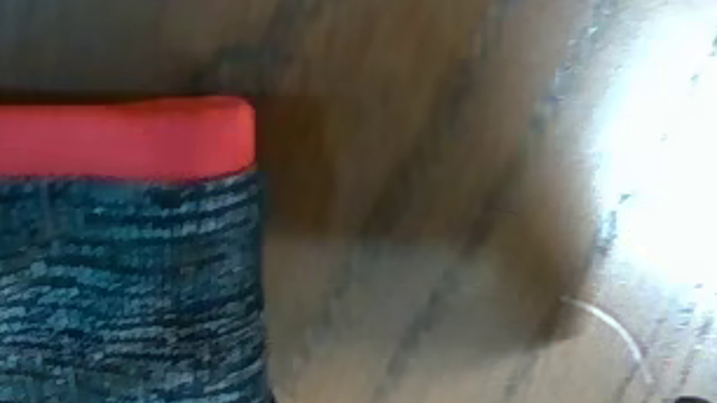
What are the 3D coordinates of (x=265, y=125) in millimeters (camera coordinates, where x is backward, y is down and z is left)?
(-105, -11, 13)

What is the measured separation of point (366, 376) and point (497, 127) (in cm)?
4.5

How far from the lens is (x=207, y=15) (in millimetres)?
98

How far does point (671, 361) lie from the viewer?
0.391ft

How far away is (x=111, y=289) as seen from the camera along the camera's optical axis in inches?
3.79

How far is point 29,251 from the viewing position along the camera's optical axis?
94 mm

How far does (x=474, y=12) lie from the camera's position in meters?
0.098

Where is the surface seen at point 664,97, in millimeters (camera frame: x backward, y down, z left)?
(-102, -14, -39)

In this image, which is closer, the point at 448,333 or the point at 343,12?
the point at 343,12

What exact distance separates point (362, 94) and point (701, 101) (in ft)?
0.144

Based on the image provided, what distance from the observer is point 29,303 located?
9.7 centimetres

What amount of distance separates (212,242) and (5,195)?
2.7 centimetres

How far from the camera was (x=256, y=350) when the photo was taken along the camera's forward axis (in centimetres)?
10.5

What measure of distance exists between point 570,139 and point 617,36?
0.015 metres

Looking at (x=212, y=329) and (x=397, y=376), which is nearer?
(x=212, y=329)

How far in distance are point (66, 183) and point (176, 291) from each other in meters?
0.019

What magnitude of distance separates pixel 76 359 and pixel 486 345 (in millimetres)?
60

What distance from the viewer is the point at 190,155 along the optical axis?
0.091m

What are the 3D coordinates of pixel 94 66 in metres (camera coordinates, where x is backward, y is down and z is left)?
(-0.101, -0.019, 0.036)

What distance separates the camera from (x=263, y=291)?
0.347 ft

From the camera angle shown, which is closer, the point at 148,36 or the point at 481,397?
the point at 148,36
